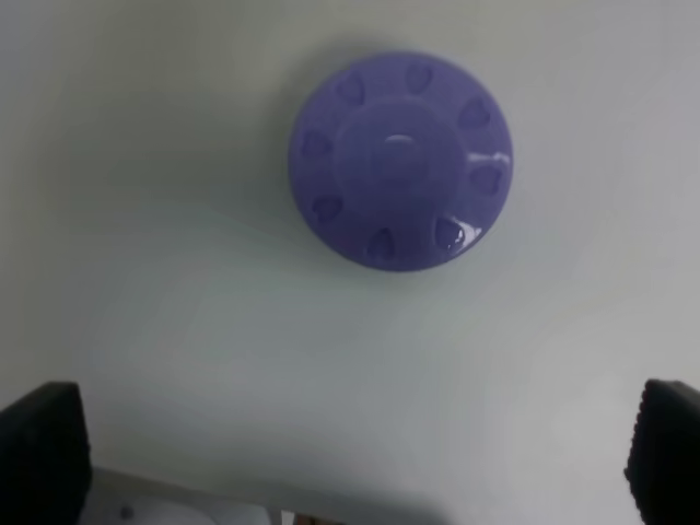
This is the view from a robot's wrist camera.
Question: Next, the distance between point <206, 321> and point <669, 48>. Measure in millimetres. A rough figure will do.
Answer: Roughly 181 mm

Question: For this image, determine the depth of point <448, 480>. Measure in millimetres. A rough figure will do.
Answer: Roughly 235 mm

Question: In this picture, how far from the camera is point <146, 159>, in millimetres? A rough figure will do.
Answer: Roughly 231 mm

Question: what is distance between point <448, 480> and point <119, 311>
Measure in millimetres. A rough figure will do.
Answer: Roughly 130 mm

Question: Find the depth of point <669, 48>. Measure in millimetres. A rough figure will do.
Answer: Roughly 221 mm

